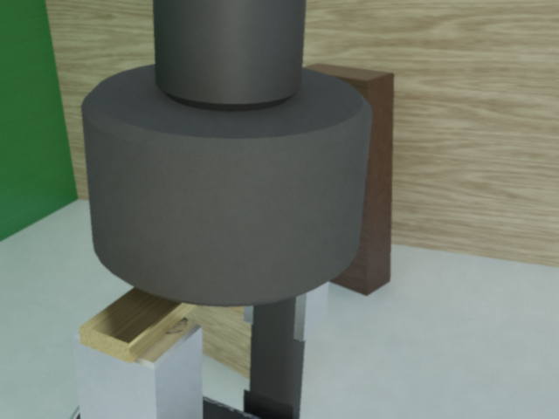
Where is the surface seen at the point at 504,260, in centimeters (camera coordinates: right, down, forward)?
(82.2, 18.7, 257.7)

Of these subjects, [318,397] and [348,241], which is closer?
[348,241]

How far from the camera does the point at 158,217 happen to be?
17.5 centimetres

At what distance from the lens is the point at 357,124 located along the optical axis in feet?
0.605

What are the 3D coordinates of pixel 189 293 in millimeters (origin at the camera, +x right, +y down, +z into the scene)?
(-23, 22, 182)

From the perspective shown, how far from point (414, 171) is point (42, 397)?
148.0 cm

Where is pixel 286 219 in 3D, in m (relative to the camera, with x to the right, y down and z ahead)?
(0.002, 0.003, 0.176)

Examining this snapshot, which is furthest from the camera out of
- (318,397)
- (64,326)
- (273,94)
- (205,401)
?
(64,326)

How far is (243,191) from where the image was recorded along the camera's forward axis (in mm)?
169

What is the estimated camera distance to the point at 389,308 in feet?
7.547

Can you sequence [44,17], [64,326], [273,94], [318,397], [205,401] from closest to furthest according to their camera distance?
[273,94], [205,401], [318,397], [64,326], [44,17]

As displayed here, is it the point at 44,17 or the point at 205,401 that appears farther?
the point at 44,17

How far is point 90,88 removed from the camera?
10.101 feet

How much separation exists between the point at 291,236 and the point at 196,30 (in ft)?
0.184

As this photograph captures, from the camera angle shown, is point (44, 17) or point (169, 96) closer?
point (169, 96)

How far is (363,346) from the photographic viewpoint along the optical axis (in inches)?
82.79

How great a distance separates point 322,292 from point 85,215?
302.4 centimetres

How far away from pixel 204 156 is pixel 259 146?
0.043 ft

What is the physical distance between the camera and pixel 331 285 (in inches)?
96.80

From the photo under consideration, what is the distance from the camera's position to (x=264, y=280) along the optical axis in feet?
0.596

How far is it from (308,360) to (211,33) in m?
1.944

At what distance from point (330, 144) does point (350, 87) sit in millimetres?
41

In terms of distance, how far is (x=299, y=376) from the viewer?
0.917 ft
